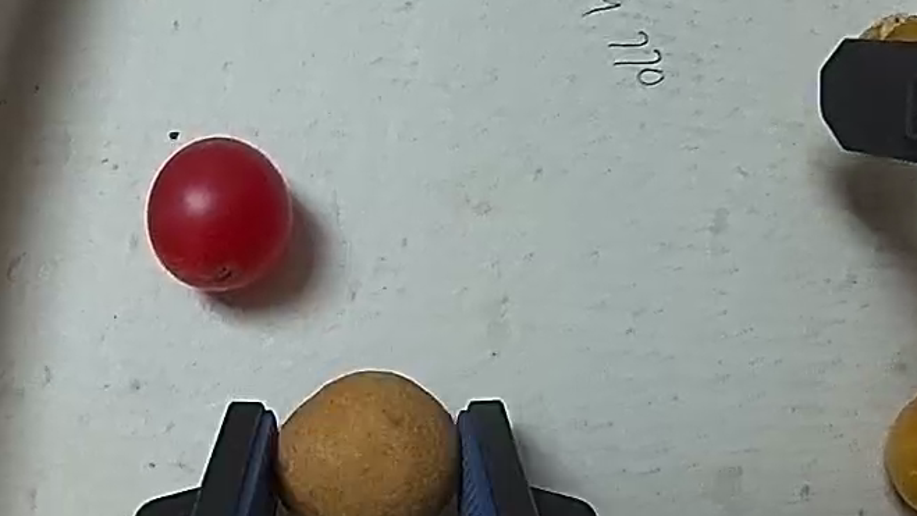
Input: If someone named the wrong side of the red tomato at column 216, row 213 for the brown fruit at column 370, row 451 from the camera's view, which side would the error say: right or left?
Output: Left
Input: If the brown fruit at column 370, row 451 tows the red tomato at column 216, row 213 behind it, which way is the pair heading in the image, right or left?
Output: Right
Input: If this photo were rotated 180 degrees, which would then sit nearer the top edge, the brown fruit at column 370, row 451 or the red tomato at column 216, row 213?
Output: The brown fruit
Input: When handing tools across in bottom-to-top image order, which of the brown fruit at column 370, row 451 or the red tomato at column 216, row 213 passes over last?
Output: The red tomato
